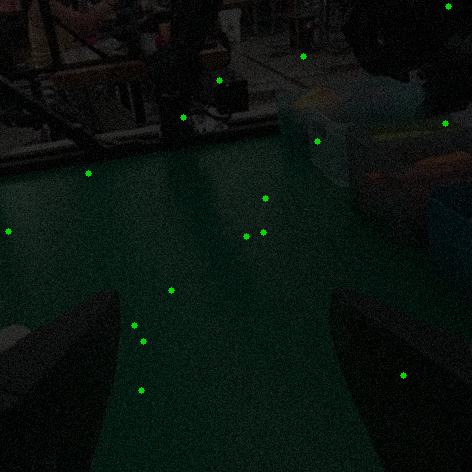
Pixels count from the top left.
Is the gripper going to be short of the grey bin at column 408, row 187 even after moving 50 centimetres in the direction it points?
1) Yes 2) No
2
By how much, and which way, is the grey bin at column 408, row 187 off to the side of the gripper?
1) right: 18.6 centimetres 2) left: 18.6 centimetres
1
